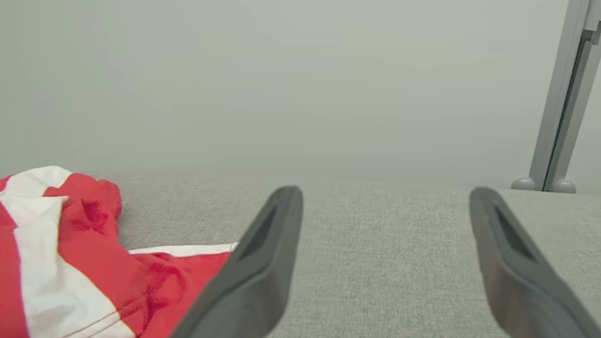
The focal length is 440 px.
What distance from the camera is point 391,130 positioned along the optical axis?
27.46 inches

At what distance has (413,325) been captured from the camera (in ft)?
0.82

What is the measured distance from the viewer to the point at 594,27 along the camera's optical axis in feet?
1.84

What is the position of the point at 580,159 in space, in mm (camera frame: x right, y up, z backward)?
(462, 16, -645)

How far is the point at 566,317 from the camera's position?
0.06 metres

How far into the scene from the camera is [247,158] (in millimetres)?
781

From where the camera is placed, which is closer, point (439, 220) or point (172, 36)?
point (439, 220)

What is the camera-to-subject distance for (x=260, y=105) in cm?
73.1

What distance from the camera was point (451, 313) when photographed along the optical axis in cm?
25.6

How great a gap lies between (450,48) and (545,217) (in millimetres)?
350

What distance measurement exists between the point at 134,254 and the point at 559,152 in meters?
0.64

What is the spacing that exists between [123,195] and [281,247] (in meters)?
0.38

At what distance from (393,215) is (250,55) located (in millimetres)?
422

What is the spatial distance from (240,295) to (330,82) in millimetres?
631

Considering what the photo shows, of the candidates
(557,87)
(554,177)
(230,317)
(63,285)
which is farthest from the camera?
(554,177)

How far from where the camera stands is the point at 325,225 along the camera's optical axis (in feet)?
1.18

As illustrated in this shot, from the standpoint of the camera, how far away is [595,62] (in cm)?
57.6

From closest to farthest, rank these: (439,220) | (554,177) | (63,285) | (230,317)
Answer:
1. (230,317)
2. (63,285)
3. (439,220)
4. (554,177)

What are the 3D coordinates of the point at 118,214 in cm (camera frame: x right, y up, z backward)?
(-13.9, -3.5, -37.8)

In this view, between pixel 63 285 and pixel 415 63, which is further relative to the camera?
pixel 415 63

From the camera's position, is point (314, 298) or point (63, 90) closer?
point (314, 298)

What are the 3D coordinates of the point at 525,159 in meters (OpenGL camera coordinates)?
(0.371, 0.016, -0.666)

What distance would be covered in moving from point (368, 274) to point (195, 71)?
0.53m
